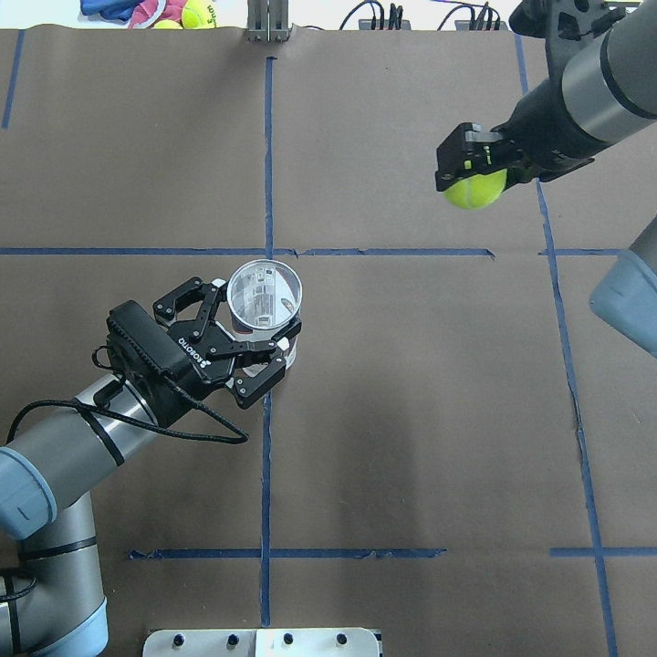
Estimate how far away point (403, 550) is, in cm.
75.8
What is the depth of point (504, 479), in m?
0.790
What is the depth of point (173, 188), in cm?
93.2
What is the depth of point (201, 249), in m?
0.897
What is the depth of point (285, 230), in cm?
90.8
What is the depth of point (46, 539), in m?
0.609
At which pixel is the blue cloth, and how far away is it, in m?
(112, 11), 1.178 m
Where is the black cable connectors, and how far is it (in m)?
(392, 19), 1.115 m
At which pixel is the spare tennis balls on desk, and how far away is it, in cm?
(196, 14), 111.3 cm
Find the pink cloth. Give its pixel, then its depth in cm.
(173, 9), 115.4 cm
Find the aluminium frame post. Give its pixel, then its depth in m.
(266, 19), 0.991 m
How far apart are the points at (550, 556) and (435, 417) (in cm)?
20.8
